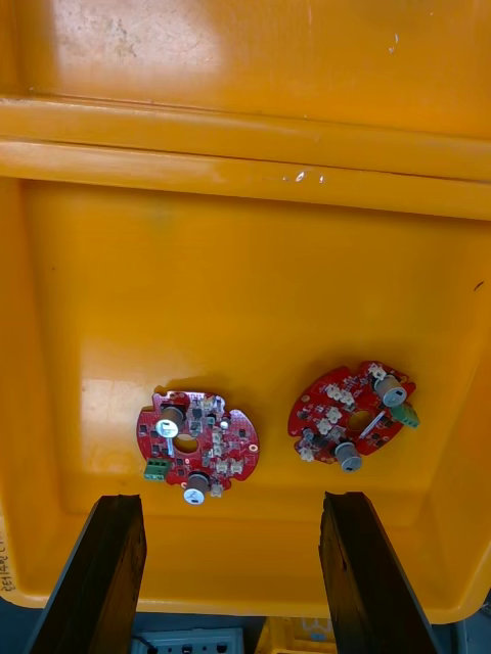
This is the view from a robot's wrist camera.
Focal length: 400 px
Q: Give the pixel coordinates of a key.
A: The camera can't see the key from here.
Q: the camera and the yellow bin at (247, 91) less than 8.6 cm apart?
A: No
